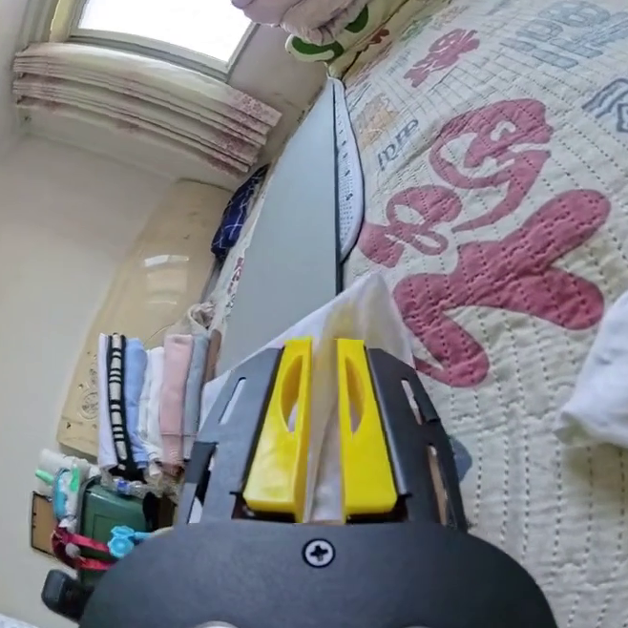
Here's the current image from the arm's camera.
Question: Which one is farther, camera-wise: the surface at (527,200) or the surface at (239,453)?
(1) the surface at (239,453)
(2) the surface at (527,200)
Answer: 2

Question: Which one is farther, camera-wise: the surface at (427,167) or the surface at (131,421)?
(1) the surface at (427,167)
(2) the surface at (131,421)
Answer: 2

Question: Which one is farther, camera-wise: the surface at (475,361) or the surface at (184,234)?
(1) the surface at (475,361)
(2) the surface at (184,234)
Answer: 2

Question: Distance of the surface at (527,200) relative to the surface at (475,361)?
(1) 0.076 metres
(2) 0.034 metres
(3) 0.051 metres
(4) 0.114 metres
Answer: 4

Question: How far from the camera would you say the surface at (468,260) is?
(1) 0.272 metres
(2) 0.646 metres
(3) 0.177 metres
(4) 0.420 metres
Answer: 3

